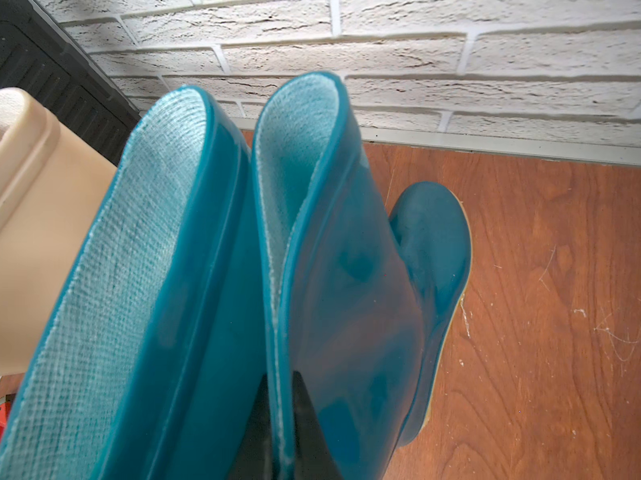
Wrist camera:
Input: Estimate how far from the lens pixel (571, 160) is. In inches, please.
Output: ~13.8 in
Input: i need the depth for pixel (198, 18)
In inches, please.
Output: ~12.5 in
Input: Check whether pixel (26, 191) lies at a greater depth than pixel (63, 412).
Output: yes
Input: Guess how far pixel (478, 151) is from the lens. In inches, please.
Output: ~14.7 in
